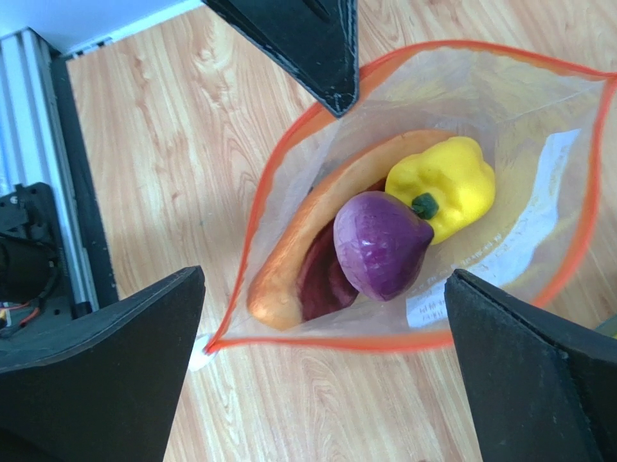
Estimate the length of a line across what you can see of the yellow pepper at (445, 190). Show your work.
True span ~ 6.3 cm
Endpoints: (422, 152), (467, 226)
Apparent span = sqrt((467 - 422)**2 + (226 - 152)**2) = 87 px
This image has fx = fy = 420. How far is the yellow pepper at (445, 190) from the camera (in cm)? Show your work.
Depth = focal length * true span / apparent span = 420 * 6.3 / 87 = 30.4 cm
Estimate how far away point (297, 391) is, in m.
0.391
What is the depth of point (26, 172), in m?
0.476
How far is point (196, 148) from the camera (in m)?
0.455
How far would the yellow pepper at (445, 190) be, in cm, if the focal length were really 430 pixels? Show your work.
Depth = focal length * true span / apparent span = 430 * 6.3 / 87 = 31.1 cm
